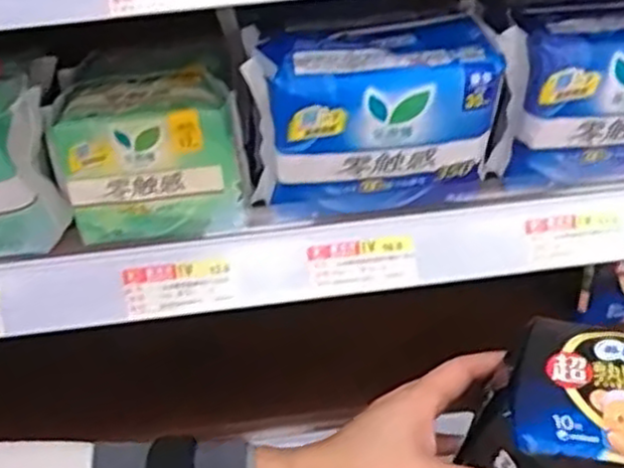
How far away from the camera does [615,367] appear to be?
1.298 feet

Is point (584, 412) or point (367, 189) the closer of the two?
point (584, 412)

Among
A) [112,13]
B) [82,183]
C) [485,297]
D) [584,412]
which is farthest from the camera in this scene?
[485,297]

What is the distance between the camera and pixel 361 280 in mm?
439

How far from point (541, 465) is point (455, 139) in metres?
0.177

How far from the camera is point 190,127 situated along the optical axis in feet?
1.326

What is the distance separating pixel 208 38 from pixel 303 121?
0.526 ft

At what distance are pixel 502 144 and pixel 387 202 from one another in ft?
0.278

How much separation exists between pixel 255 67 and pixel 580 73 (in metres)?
0.178

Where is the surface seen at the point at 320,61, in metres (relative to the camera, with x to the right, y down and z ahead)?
(0.004, -0.091, 0.384)

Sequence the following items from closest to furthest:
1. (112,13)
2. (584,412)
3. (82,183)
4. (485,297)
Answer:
(112,13), (584,412), (82,183), (485,297)

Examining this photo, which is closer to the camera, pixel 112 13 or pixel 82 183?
pixel 112 13

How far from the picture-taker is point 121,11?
33.7cm

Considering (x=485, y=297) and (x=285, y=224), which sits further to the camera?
(x=485, y=297)

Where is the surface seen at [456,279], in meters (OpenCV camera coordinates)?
(0.088, 0.028, 0.447)

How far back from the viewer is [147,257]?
0.430 m

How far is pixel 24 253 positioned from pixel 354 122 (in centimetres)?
20.7

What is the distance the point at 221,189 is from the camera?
1.402ft

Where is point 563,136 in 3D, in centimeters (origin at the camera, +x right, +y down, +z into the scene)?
(14.6, -5.7, 42.9)

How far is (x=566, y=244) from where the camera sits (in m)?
0.452

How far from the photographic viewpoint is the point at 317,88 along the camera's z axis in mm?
381

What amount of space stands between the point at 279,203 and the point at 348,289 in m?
0.066

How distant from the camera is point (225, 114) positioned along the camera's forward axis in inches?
16.14
